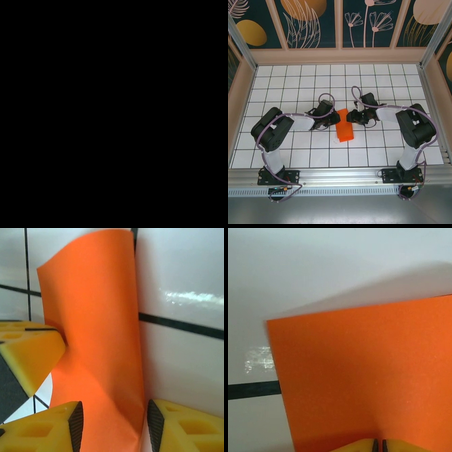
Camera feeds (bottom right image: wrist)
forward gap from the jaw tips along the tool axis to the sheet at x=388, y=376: 0.013 metres
